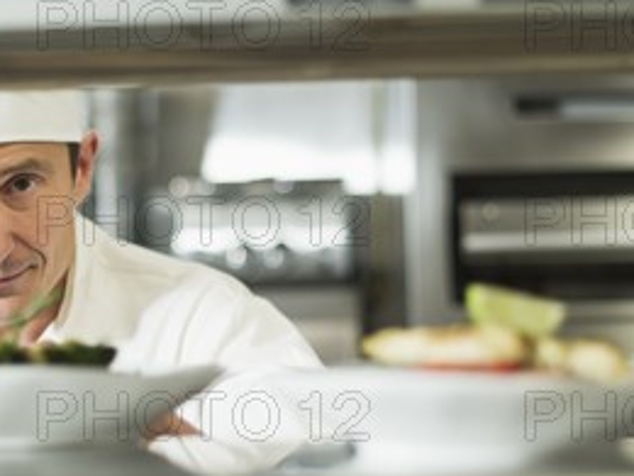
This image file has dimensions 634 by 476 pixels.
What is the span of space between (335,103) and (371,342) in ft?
7.38

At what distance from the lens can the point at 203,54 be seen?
42.8 inches

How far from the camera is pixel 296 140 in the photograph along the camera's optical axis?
3.14 meters

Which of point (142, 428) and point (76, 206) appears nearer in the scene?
point (142, 428)

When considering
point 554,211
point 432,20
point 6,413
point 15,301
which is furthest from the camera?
point 554,211

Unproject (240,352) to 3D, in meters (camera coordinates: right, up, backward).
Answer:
(-0.06, -0.09, -1.43)

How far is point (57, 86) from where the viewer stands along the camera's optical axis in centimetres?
110

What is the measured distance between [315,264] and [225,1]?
1.94 metres

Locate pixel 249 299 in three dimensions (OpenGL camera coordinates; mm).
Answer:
(-58, -53, -1492)

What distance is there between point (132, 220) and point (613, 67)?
2009 millimetres

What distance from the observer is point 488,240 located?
106 inches

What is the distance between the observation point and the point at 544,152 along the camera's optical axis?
272cm

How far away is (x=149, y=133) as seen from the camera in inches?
125

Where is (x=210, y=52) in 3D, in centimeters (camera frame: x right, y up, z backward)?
(-7, 12, -109)

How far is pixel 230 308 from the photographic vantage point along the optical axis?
1477 millimetres

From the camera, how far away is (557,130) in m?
2.72

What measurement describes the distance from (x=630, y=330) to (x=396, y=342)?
184 centimetres

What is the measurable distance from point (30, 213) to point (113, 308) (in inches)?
4.2

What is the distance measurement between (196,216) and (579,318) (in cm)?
63

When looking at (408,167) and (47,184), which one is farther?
(408,167)

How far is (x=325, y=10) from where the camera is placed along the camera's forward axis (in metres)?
0.94

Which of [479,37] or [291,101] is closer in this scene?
[479,37]

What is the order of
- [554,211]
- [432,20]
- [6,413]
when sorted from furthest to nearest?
[554,211] → [432,20] → [6,413]
